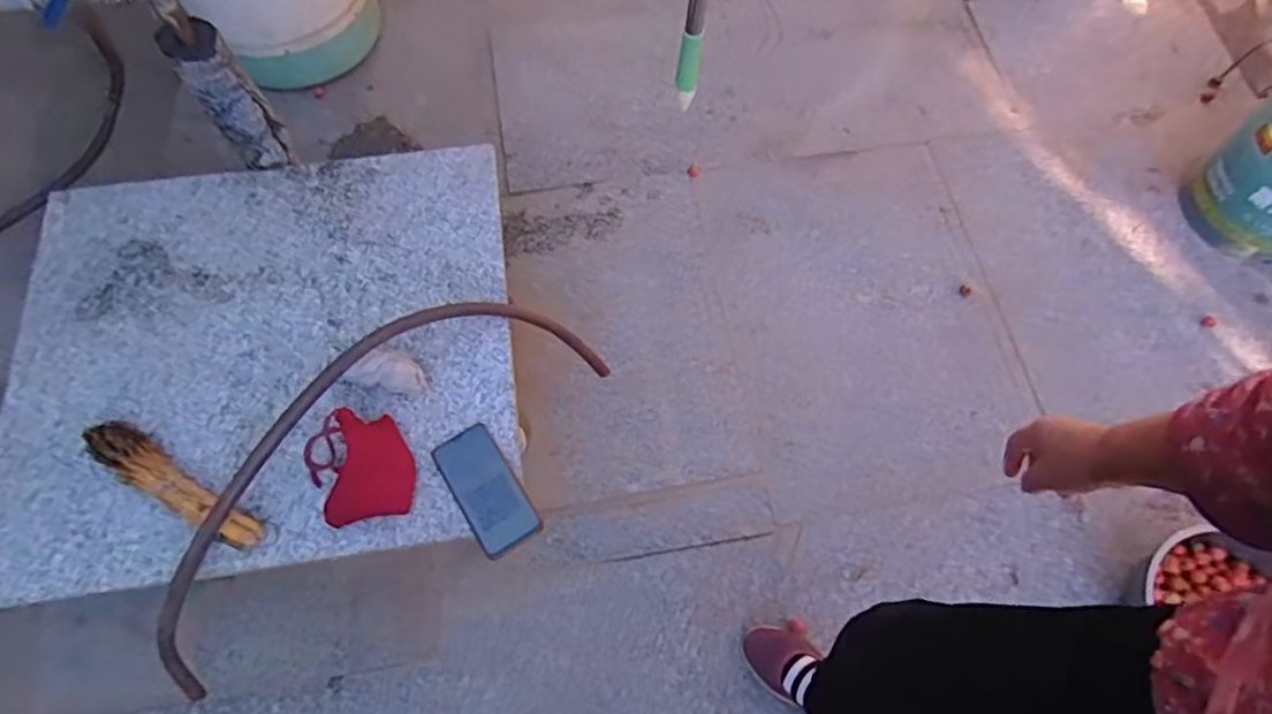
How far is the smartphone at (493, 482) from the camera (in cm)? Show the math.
Edge pixels: (454, 435), (515, 547)
Physical size across the view ≈ 15.8 cm
Apparent size = √((515 - 454)² + (547 - 435)²) = 128 px
Focal length ≈ 680 px
Depth = focal length · physical size / apparent size = 680 · 15.8 / 128 = 83.9 cm
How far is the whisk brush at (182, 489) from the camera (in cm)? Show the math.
Edge pixels: (93, 425), (253, 547)
Physical size across the view ≈ 24.6 cm
Apparent size = √((253 - 93)² + (547 - 425)²) = 201 px
Depth = focal length · physical size / apparent size = 680 · 24.6 / 201 = 83.2 cm
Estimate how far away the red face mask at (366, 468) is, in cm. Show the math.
Edge pixels: (345, 407), (345, 526)
Physical size across the view ≈ 14.8 cm
Apparent size = 526 - 407 = 119 px
Depth = focal length · physical size / apparent size = 680 · 14.8 / 119 = 84.6 cm
